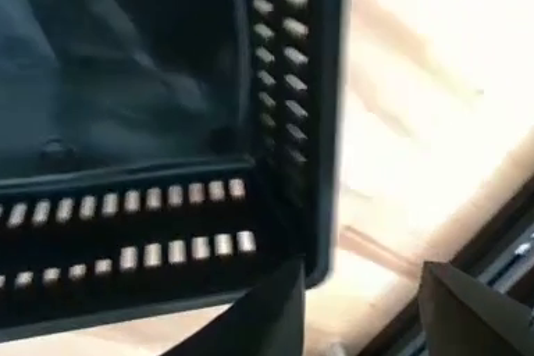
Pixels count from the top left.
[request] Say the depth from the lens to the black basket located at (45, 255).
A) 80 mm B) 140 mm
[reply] B) 140 mm
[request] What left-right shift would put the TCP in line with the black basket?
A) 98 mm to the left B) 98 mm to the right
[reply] A) 98 mm to the left
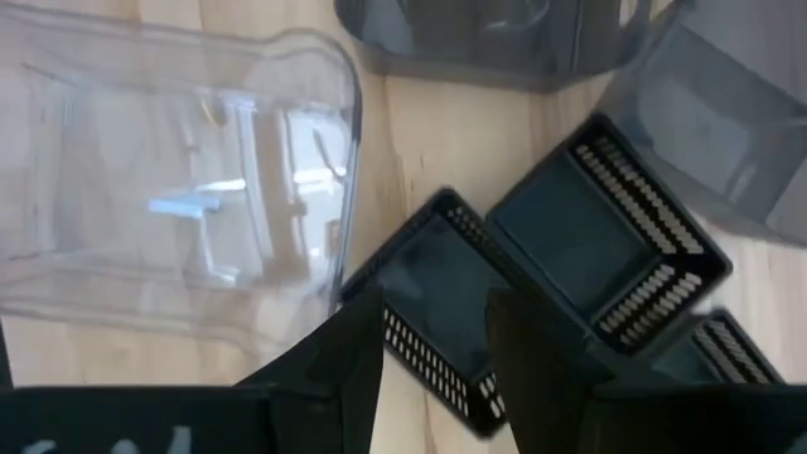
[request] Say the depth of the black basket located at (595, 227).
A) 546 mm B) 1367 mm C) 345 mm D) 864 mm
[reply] C) 345 mm
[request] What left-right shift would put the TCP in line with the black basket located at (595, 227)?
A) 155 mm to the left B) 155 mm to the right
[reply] B) 155 mm to the right
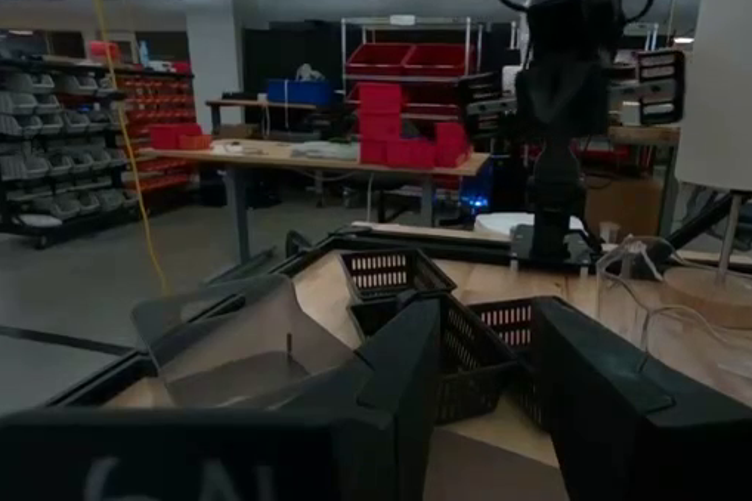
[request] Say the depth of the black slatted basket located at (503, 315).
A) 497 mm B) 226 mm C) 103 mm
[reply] A) 497 mm
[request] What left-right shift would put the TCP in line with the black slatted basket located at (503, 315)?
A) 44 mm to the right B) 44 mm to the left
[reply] A) 44 mm to the right
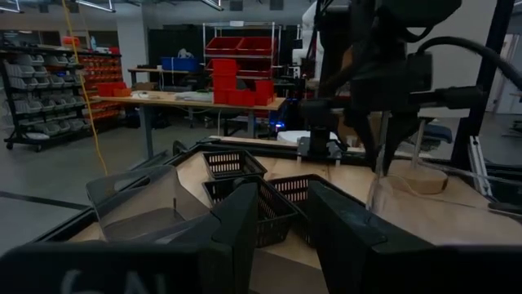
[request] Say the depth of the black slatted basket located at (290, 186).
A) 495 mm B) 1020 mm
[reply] A) 495 mm
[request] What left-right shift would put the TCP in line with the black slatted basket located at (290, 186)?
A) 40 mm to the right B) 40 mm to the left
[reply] A) 40 mm to the right
